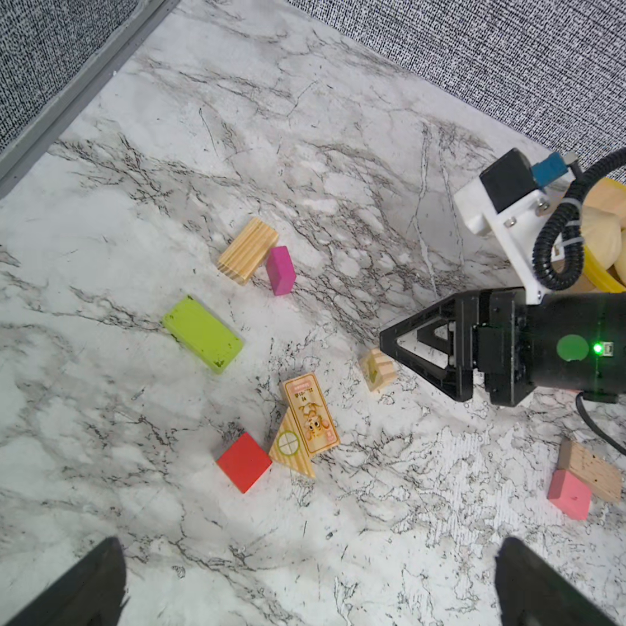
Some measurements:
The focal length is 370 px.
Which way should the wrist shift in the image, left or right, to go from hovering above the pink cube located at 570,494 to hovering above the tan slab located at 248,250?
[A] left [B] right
[A] left

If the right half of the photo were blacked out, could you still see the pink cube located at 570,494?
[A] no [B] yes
[A] no

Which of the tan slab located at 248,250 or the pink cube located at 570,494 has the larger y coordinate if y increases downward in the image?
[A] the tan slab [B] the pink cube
[B] the pink cube

